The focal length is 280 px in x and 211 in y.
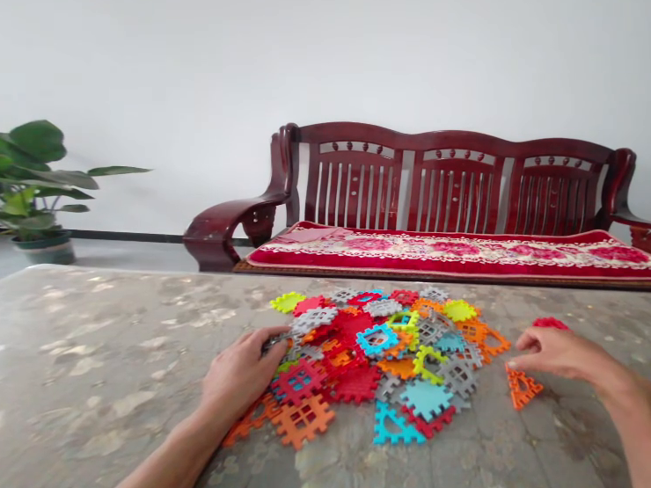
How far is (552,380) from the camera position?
13.65 inches

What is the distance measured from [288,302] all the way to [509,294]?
45.4 centimetres

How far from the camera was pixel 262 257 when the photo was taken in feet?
3.407

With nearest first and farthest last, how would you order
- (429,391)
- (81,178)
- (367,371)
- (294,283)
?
(429,391) < (367,371) < (294,283) < (81,178)

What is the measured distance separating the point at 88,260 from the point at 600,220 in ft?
9.496

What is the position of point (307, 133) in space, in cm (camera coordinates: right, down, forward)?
(-8.0, -68.3, 129.5)

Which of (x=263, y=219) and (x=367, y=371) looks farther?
(x=263, y=219)

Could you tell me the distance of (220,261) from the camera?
1026 mm

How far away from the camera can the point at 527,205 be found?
45.15 inches

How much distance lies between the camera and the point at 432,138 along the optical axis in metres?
1.142

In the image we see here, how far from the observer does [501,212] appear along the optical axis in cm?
118.7

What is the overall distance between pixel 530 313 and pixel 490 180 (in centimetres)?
99.3

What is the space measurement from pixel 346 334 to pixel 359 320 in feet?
0.111

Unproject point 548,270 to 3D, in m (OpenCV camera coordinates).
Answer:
(0.762, 0.135, 0.808)

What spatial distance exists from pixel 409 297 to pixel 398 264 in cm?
38.2

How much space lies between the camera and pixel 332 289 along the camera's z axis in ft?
2.020

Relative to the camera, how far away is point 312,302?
1.816 ft

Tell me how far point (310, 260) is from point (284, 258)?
0.309ft

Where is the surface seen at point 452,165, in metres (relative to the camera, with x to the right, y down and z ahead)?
(0.591, -0.498, 1.178)

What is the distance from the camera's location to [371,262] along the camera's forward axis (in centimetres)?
92.6

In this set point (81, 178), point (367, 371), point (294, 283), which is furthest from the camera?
point (81, 178)

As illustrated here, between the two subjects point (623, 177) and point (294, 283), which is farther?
point (623, 177)

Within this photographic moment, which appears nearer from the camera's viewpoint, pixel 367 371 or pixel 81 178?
pixel 367 371
